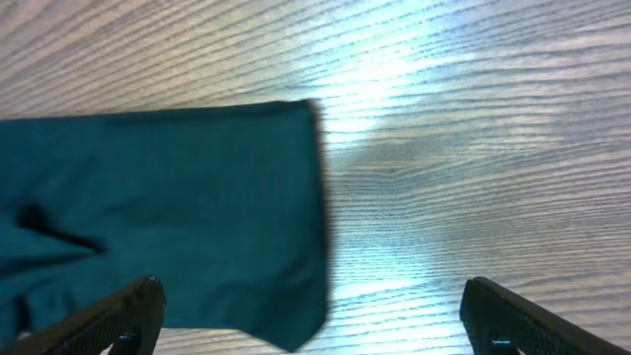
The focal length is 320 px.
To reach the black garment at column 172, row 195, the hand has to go left.
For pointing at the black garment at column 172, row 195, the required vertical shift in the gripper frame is down.
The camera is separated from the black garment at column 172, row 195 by 28.4cm.
